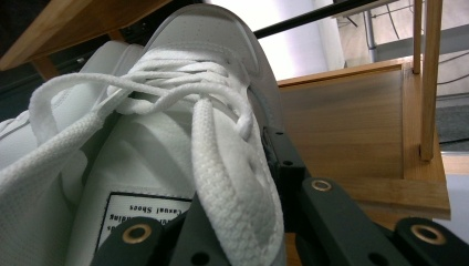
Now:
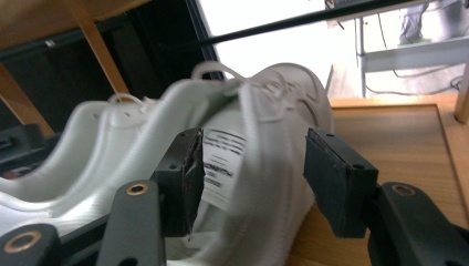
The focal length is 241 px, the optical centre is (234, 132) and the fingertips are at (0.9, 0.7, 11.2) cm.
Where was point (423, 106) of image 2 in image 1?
[391, 68]
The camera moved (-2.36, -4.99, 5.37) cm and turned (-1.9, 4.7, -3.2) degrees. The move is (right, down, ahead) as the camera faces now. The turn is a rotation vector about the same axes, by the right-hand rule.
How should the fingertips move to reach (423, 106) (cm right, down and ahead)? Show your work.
Match in image 1: (391, 68)
Lens distortion: small
Corrected for the turn = (391, 68) rotated by (1.9, -4.7, 3.2) degrees = (369, 71)
Parallax in x = 369 - 423 = -54 px
Pixels from centre = 369 - 234 = 135 px
Depth = (focal length * move right - pixels from centre * move ahead) / parallax = (241 * (-2.36) - 135 * 5.37) / (-54) = (-568.76 - 724.95) / (-54) = -1293.71 / (-54) = 24.0 cm
Right of the camera ~ 19.0 cm
Down from the camera ~ -2.6 cm
From the fingertips = (right, down, depth) - fingertips = (19.0, -2.6, 24.0) - (0.9, 0.7, 11.2) = (18.1, -3.3, 12.8) cm
If I closed now, would that point be between the fingertips? no
